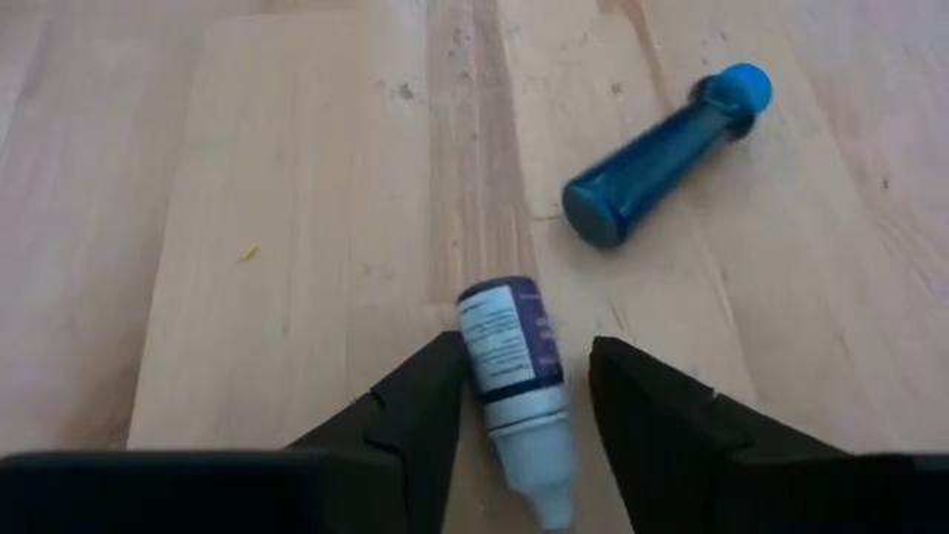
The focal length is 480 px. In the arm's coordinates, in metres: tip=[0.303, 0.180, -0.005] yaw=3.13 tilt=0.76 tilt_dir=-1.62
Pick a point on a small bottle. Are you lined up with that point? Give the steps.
Small bottle: pixel (501, 316)
Where the gripper would land if it went straight down: (524, 350)
Gap right in the picture ≈ -0.006 m
Gap up in the picture ≈ 0.003 m
Picture right, in the arm's axes = (cos(yaw), sin(yaw)) = (cos(3.13), sin(3.13)) = (-1.000, 0.012)
Picture up, in the arm's axes = (-sin(yaw), cos(yaw)) = (-0.012, -1.000)
Move = gap right × picture right + gap up × picture up = -0.006 × (-1.000, 0.012) + 0.003 × (-0.012, -1.000) = (0.006, -0.003) m
Goal = tip + move = (0.303, 0.180) + (0.006, -0.003) = (0.309, 0.177) m
Distance to move = √(0.006² + (-0.003)²) = 0.007 m
Lined up (within 0.02 m)? 0.007 < 0.02, so yes
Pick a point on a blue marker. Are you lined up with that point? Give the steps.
Blue marker: pixel (611, 195)
Where the gripper would land if it went straight down: (524, 350)
Gap right in the picture ≈ 0.019 m
Gap up in the picture ≈ 0.031 m
Picture right, in the arm's axes = (cos(yaw), sin(yaw)) = (cos(3.13), sin(3.13)) = (-1.000, 0.012)
Picture up, in the arm's axes = (-sin(yaw), cos(yaw)) = (-0.012, -1.000)
Move = gap right × picture right + gap up × picture up = 0.019 × (-1.000, 0.012) + 0.031 × (-0.012, -1.000) = (-0.019, -0.031) m
Goal = tip + move = (0.303, 0.180) + (-0.019, -0.031) = (0.284, 0.149) m
Distance to move = √((-0.019)² + (-0.031)²) = 0.036 m
Lined up (within 0.02 m)? 0.036 ≥ 0.02, so no
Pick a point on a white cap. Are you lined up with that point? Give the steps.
White cap: pixel (536, 447)
Where the gripper would land if it went straight down: (524, 350)
Gap right in the picture ≈ 0.000 m
Gap up in the picture ≈ -0.021 m
Picture right, in the arm's axes = (cos(yaw), sin(yaw)) = (cos(3.13), sin(3.13)) = (-1.000, 0.012)
Picture up, in the arm's axes = (-sin(yaw), cos(yaw)) = (-0.012, -1.000)
Move = gap right × picture right + gap up × picture up = 0.000 × (-1.000, 0.012) + (-0.021) × (-0.012, -1.000) = (0.000, 0.021) m
Goal = tip + move = (0.303, 0.180) + (0.000, 0.021) = (0.303, 0.201) m
Distance to move = √(0.000² + 0.021²) = 0.021 m
Lined up (within 0.02 m)? 0.021 ≥ 0.02, so no
